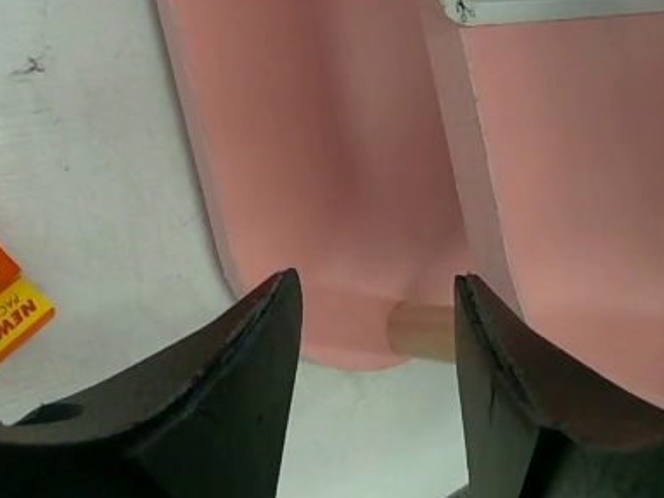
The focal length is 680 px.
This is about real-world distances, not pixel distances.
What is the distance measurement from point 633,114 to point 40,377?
10.35 inches

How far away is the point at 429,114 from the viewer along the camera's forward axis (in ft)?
1.299

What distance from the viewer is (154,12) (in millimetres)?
331

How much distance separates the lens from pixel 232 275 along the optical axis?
0.334 metres

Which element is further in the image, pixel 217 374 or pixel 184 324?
pixel 184 324

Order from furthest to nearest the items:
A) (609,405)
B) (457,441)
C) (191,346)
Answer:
(457,441) > (191,346) > (609,405)

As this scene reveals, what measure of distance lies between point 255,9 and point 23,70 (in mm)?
107

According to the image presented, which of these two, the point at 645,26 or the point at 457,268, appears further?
the point at 457,268

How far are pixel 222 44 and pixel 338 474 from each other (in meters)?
0.241

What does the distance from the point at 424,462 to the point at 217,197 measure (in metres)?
0.222

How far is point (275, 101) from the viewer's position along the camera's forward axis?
13.26 inches

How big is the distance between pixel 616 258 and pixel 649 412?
0.160 m

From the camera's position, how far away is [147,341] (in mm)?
331

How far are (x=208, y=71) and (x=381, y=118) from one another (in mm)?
103

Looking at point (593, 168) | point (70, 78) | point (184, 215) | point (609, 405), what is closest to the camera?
point (609, 405)

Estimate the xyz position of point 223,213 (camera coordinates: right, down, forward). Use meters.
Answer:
(-0.049, -0.017, 0.323)

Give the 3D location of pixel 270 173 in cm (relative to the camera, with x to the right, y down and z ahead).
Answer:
(-2.9, -3.7, 33.6)

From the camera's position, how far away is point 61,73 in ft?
1.010

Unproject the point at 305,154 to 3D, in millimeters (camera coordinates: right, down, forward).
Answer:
(-13, -48, 347)

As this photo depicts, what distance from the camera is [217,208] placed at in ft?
1.065

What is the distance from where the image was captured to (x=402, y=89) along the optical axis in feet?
1.258

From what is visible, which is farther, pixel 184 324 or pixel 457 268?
pixel 457 268

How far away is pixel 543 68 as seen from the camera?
200 mm
